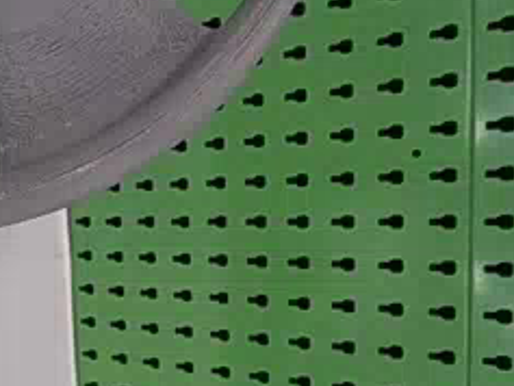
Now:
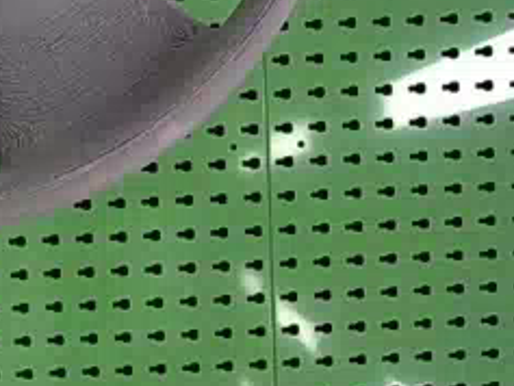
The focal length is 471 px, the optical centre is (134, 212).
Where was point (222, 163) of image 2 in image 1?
[399, 175]
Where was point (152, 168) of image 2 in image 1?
[303, 180]
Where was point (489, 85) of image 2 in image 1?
out of view
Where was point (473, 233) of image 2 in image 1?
out of view
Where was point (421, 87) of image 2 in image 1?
out of view
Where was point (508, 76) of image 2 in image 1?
out of view
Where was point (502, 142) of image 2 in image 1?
out of view
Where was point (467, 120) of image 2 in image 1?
out of view
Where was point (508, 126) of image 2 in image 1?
out of view
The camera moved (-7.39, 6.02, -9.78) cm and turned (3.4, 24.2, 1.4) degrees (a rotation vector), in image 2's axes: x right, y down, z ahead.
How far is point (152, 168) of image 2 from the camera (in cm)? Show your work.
Same point in image 1: (303, 180)
Lens distortion: small
Corrected for the turn = (303, 180) rotated by (-3.4, -24.2, -1.4) degrees = (97, 208)
Parallax in x = 97 − 152 = -55 px
Pixels from centre = 97 − 134 = -37 px
Depth = (focal length × move right − pixels from centre × move ahead) ÷ parallax = (471 × (-7.39) − (-37) × (-9.78)) ÷ (-55) = (-3480.69 − 361.86) ÷ (-55) = -3842.55 ÷ (-55) = 69.9 cm
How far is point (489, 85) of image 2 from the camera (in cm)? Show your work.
Same point in image 1: out of view, so can't triangulate
Depth by eye ≈ 68.6 cm
